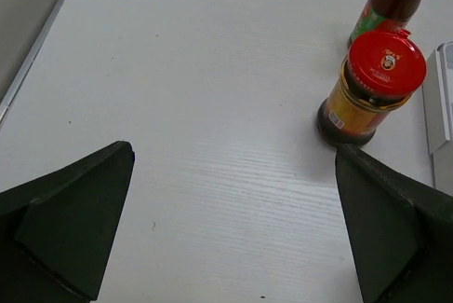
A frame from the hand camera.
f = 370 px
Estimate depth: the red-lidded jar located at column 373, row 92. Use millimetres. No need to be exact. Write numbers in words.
Two hundred ninety-six millimetres
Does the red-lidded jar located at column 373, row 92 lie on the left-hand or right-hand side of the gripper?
Right
